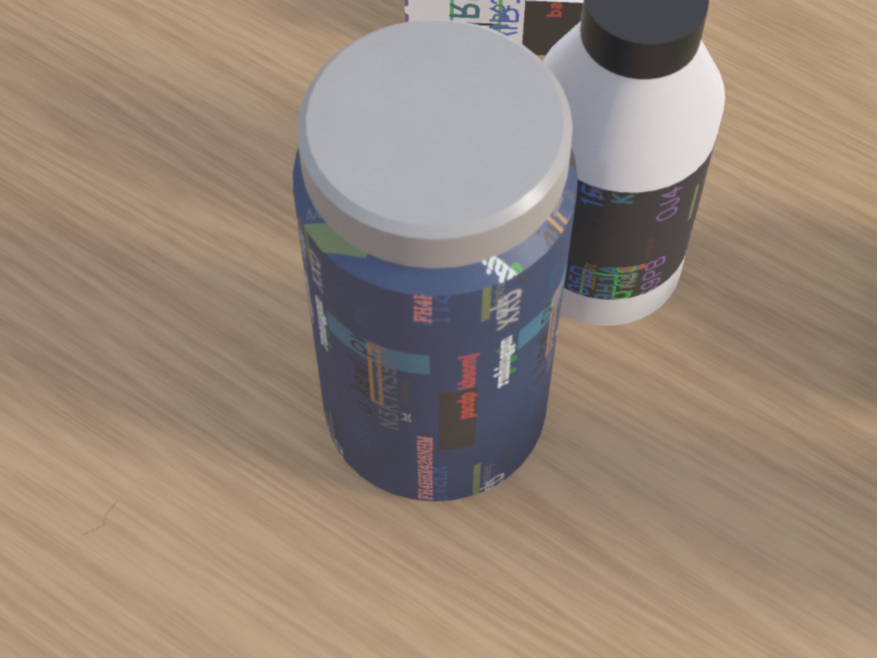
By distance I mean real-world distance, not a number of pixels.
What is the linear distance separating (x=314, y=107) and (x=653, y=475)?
0.162 meters

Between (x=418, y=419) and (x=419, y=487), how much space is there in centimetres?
4.1

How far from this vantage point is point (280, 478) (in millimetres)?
426

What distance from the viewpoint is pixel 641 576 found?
1.350 feet

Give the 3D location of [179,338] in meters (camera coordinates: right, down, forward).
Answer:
(-0.077, 0.003, 0.449)

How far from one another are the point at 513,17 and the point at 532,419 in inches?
5.92

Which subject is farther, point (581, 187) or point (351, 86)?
point (581, 187)

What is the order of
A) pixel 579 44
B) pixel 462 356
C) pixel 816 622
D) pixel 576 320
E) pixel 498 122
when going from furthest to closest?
pixel 576 320
pixel 816 622
pixel 579 44
pixel 462 356
pixel 498 122

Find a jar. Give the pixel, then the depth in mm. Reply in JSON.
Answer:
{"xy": [434, 251], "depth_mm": 312}

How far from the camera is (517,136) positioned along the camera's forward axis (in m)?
0.318

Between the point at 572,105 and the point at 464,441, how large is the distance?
8.9cm

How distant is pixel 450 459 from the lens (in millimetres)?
393

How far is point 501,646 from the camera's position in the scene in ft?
1.317

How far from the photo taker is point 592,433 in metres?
0.433

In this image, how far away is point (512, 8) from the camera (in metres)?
0.483

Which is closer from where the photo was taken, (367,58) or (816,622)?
(367,58)

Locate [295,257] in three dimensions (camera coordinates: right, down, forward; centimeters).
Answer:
(-4.4, -2.2, 46.3)

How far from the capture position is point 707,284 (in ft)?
1.503
